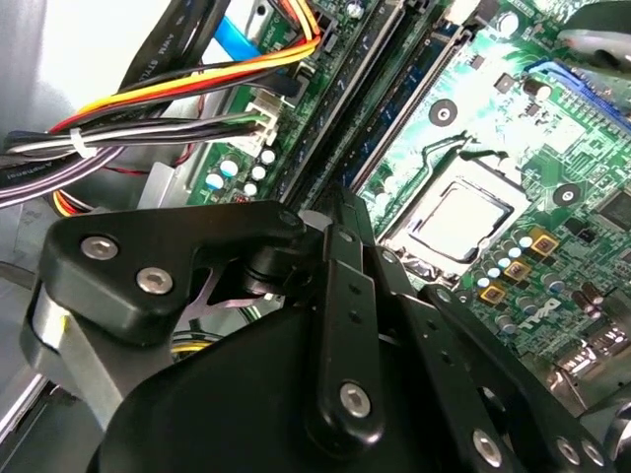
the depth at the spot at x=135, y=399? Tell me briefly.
Around 56 mm.
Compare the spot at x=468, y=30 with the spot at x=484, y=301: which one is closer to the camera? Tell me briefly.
The nearer one is the spot at x=468, y=30.
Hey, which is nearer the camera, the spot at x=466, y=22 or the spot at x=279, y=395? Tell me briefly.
The spot at x=279, y=395 is nearer.
